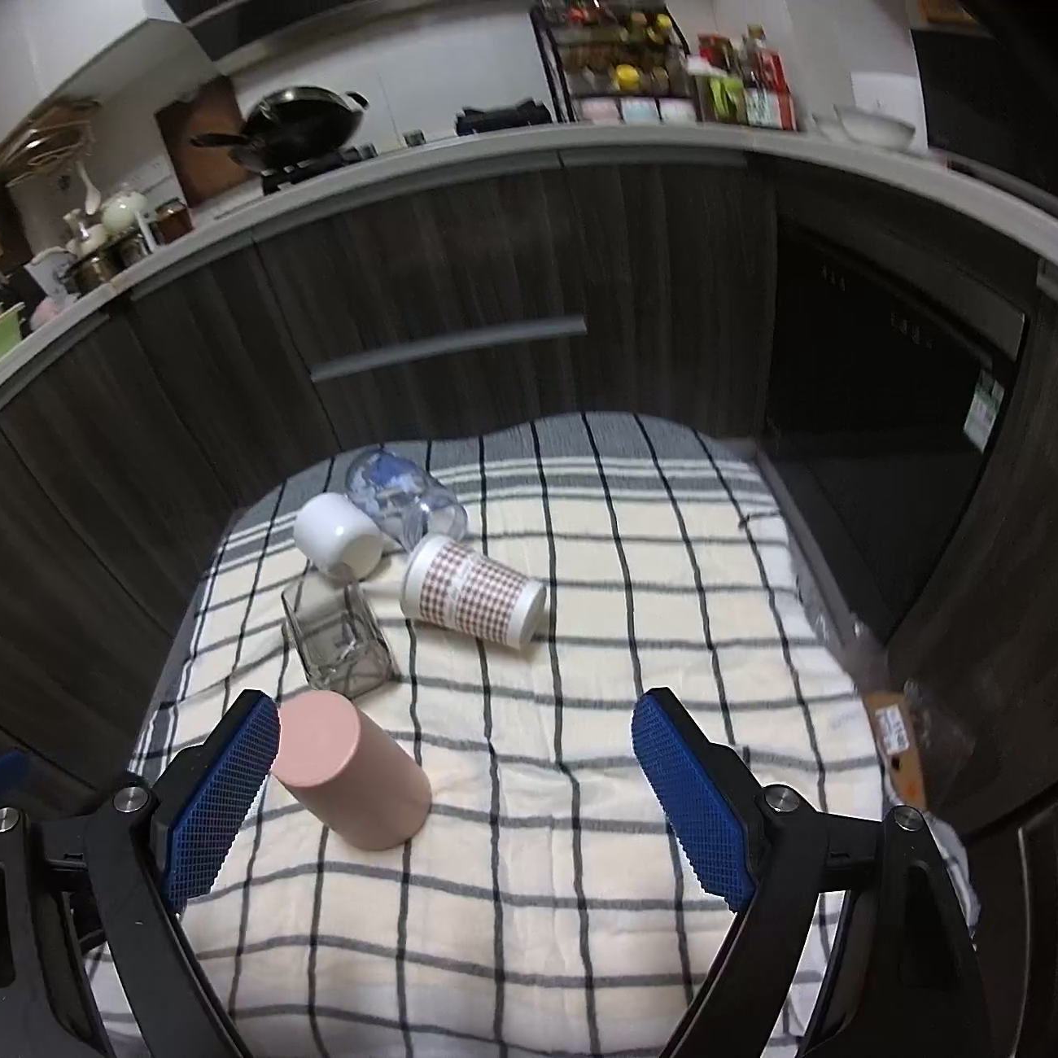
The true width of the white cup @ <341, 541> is three inches.
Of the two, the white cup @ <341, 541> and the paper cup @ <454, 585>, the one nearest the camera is the paper cup.
